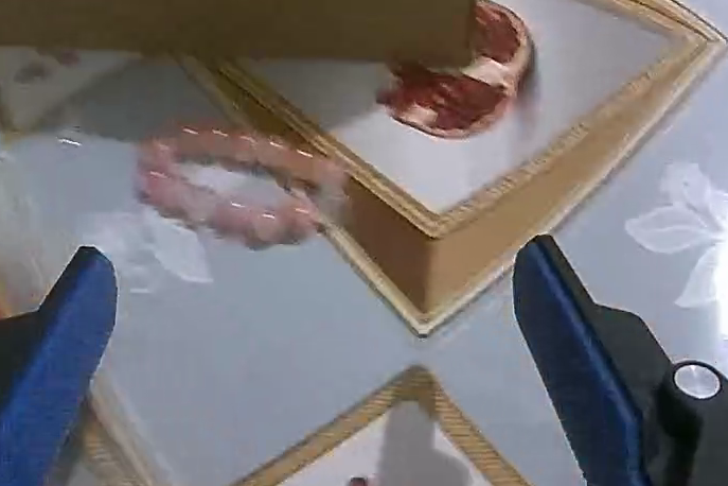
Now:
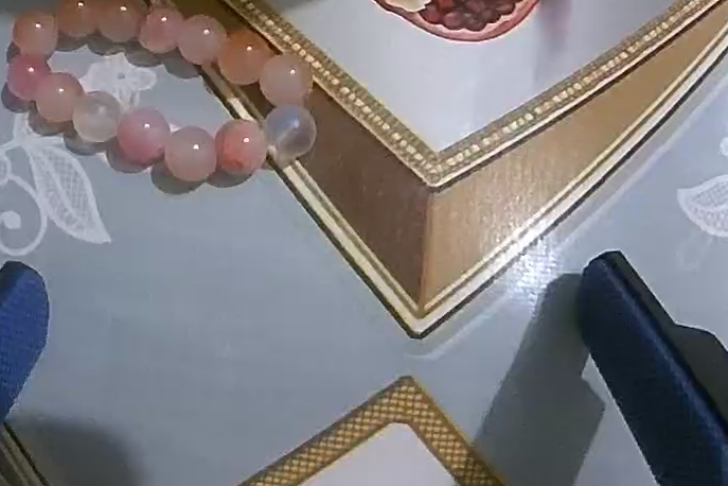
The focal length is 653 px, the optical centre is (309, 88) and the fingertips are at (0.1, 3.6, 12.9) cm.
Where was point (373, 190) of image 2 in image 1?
[392, 242]
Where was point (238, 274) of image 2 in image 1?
[297, 300]
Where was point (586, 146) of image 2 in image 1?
[551, 197]
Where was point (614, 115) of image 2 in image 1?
[573, 172]
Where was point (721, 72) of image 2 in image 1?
[660, 131]
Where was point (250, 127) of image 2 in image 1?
[306, 204]
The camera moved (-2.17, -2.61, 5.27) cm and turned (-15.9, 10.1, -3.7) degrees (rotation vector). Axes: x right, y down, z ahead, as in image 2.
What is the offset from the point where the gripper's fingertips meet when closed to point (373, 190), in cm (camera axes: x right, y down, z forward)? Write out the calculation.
Match in image 1: (392, 242)
Lens distortion: small
Corrected for the turn = (392, 242) rotated by (15.9, -10.1, 3.7) degrees = (271, 58)
Shift in y = 58 - 190 = -132 px
Pixels from centre = 58 - 88 = -30 px
Depth = (focal length * move down - pixels from centre * move ahead) / shift = (653 * (-2.61) - (-30) * 5.27) / (-132) = (-1704.33 - (-158.1)) / (-132) = -1546.23 / (-132) = 11.7 cm
Right of the camera = (x - centre x) * depth / focal length = (373 - 309) * 11.7 / 653 = 1.1 cm
Down from the camera = (y - centre y) * depth / focal length = (190 - 88) * 11.7 / 653 = 1.8 cm
From the fingertips = (right, down, depth) - fingertips = (1.1, 1.8, 11.7) - (0.1, 3.6, 12.9) = (1.0, -1.8, -1.2) cm
Between the fingers? no
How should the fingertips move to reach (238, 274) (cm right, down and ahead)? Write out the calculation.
Match in image 1: (297, 300)
Lens distortion: small
Corrected for the turn = (297, 300) rotated by (15.9, -10.1, 3.7) degrees = (175, 109)
Shift in y = 109 - 274 = -165 px
Pixels from centre = 109 - 88 = 21 px
Depth = (focal length * move down - pixels from centre * move ahead) / shift = (653 * (-2.61) - 21 * 5.27) / (-165) = (-1704.33 - 110.67) / (-165) = -1815 / (-165) = 11.0 cm
Right of the camera = (x - centre x) * depth / focal length = (238 - 309) * 11.0 / 653 = -1.2 cm
Down from the camera = (y - centre y) * depth / focal length = (274 - 88) * 11.0 / 653 = 3.1 cm
From the fingertips = (right, down, depth) - fingertips = (-1.2, 3.1, 11.0) - (0.1, 3.6, 12.9) = (-1.3, -0.5, -1.9) cm
Between the fingers? yes
